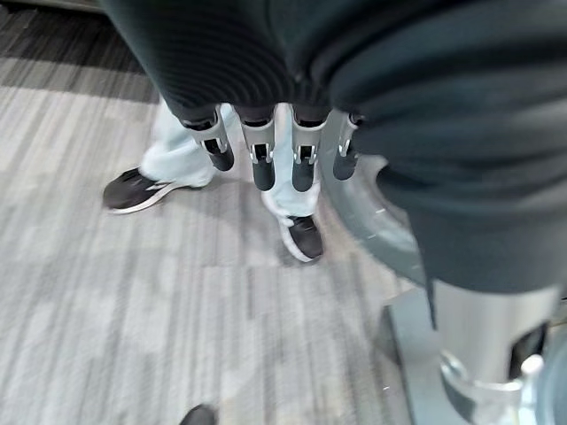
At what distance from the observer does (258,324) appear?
56.3 centimetres

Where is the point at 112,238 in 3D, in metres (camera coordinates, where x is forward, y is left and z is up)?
(0.566, 0.359, -0.020)

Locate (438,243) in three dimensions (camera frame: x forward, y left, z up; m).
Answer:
(0.071, -0.038, -0.004)

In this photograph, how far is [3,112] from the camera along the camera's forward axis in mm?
616

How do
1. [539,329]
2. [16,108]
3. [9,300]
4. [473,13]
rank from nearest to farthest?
[473,13]
[539,329]
[9,300]
[16,108]

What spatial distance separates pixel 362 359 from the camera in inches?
23.14

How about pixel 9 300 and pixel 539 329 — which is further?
pixel 9 300

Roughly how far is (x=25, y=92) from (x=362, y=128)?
929 millimetres

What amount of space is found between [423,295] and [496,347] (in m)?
0.53

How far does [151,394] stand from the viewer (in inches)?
18.52

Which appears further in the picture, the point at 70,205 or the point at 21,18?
the point at 21,18

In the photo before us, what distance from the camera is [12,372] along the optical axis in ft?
1.42

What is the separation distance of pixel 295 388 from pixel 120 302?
1.199 feet

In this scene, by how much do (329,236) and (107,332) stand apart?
508mm

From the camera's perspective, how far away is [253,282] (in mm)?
603

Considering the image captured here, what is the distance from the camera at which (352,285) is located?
668 mm

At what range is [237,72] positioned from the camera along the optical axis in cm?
6.7

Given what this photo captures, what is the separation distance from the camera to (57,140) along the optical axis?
0.62 m

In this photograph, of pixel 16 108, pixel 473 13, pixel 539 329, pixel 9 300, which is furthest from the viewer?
pixel 16 108

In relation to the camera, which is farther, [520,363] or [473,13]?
[520,363]

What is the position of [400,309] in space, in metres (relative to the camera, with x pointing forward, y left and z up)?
(0.612, -0.246, -0.178)

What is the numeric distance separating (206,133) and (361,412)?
60.4 cm

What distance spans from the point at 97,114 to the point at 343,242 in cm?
69.2
